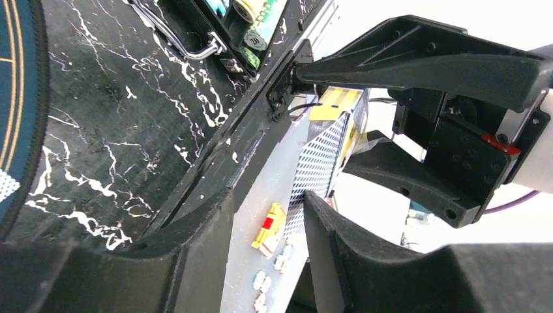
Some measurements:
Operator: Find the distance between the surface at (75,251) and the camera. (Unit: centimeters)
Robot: 3.5 cm
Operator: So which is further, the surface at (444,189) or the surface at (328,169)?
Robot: The surface at (444,189)
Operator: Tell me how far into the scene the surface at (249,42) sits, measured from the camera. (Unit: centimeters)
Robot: 42.8 cm
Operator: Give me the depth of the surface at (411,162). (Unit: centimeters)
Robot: 20.8 cm
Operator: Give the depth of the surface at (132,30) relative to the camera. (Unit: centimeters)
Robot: 28.8 cm
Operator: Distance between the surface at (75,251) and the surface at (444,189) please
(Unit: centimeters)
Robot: 20.7 cm
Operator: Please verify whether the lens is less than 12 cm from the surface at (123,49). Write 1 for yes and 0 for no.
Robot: 0
